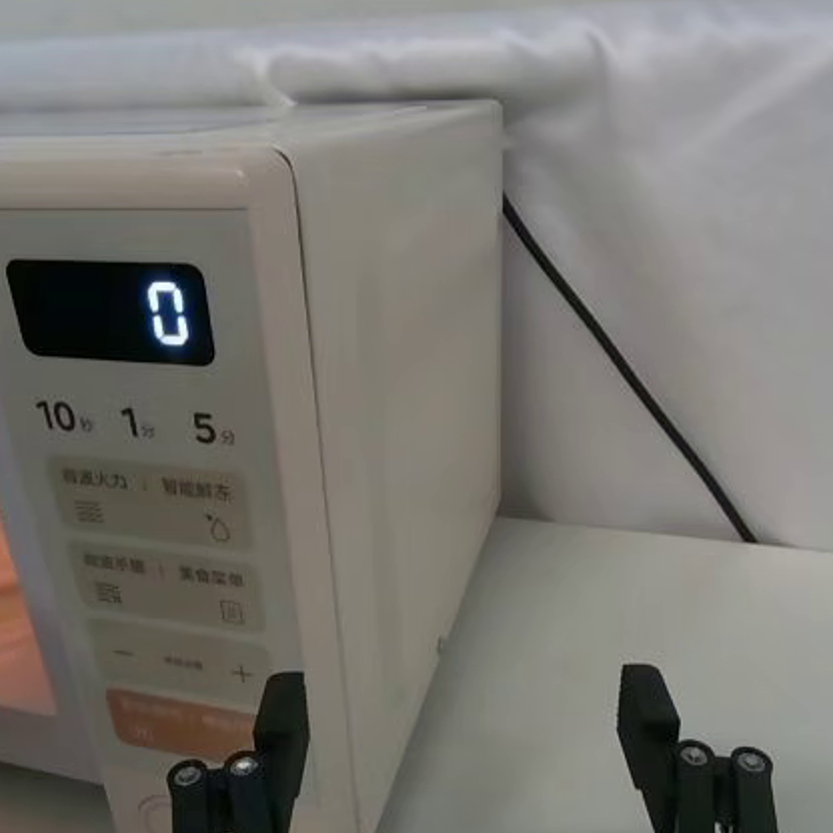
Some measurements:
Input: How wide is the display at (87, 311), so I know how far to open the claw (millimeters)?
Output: The display at (87, 311): about 24 mm.
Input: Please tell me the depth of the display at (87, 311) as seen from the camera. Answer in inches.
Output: Approximately 7.3 in.
